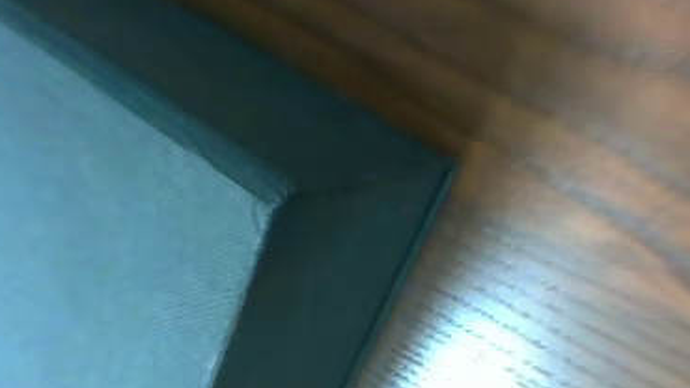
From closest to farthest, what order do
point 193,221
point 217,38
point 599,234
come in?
1. point 193,221
2. point 599,234
3. point 217,38

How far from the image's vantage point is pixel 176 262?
11.0 centimetres

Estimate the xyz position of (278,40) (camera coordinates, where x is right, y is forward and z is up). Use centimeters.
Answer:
(-2.0, 19.6, 4.8)

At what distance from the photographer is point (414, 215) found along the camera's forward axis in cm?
15.9

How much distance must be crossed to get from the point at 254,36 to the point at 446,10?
0.216ft

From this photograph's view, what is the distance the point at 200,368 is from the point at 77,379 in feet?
0.124

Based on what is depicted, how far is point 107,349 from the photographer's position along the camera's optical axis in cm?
12.4

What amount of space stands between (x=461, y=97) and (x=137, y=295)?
0.098 m

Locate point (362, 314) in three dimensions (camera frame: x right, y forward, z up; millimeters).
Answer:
(5, 167, -34)

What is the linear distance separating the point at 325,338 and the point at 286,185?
0.064 m

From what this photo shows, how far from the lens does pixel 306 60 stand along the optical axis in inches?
7.52

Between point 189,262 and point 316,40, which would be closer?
point 189,262

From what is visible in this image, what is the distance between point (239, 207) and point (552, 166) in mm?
91

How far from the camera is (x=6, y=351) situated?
14.3cm

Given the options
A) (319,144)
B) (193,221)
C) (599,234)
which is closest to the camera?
(193,221)

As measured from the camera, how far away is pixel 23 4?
13.1 cm

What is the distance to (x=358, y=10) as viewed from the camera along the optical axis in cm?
18.0

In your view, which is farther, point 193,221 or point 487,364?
point 487,364

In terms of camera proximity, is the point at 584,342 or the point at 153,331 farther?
the point at 584,342

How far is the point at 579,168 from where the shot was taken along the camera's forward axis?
0.152 metres

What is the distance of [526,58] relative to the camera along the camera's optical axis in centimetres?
15.6

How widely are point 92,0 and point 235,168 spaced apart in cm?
9.1

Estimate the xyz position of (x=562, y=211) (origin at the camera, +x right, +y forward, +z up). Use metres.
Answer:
(0.057, 0.155, -0.005)
